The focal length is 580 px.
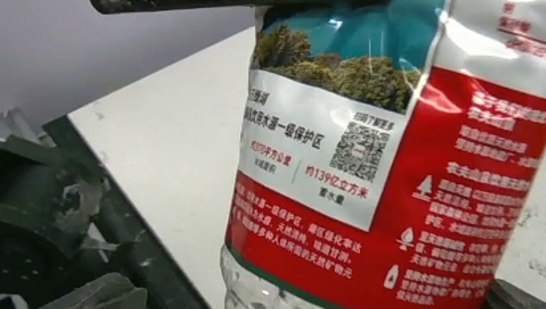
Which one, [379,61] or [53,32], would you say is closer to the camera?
[379,61]

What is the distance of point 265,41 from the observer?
0.145 metres

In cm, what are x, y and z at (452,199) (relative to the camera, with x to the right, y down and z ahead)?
(3.6, 0.9, 11.2)

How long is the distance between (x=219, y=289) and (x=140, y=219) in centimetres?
11.7

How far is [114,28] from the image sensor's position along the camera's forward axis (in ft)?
2.279

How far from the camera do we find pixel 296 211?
12.4 centimetres

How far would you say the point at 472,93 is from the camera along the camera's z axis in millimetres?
108

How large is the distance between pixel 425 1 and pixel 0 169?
1.111 ft

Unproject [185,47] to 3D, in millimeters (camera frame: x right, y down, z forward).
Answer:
(-110, -134, 760)

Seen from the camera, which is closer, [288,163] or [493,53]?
[493,53]

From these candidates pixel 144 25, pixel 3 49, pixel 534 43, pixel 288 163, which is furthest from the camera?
pixel 144 25

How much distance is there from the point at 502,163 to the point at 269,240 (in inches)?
2.05

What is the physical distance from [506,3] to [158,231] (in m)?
0.457

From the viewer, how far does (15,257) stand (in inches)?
14.70

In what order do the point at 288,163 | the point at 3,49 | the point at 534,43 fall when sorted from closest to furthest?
1. the point at 534,43
2. the point at 288,163
3. the point at 3,49

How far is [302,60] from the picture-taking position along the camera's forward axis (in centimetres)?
13.4

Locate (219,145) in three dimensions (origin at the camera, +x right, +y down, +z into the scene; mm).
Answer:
(-53, -8, 599)

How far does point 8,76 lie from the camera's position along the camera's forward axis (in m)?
0.653

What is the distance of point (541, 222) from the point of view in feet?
1.555

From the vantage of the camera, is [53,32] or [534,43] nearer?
[534,43]

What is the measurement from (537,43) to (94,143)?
0.574m

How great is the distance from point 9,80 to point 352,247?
624 mm

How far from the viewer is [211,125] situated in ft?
2.047
